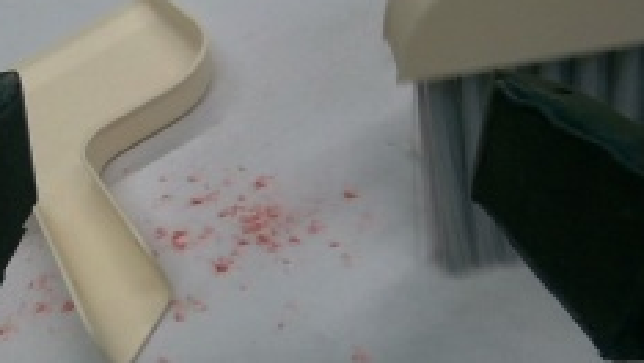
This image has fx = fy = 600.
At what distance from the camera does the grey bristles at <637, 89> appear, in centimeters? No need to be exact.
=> about 15 cm
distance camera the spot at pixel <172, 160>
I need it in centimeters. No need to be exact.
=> about 23 cm
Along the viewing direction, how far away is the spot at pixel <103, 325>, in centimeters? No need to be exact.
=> about 17 cm
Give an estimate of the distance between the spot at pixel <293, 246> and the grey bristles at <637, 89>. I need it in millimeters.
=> about 105 mm
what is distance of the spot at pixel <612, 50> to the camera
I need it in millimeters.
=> about 152 mm
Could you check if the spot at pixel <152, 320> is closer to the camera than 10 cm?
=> no
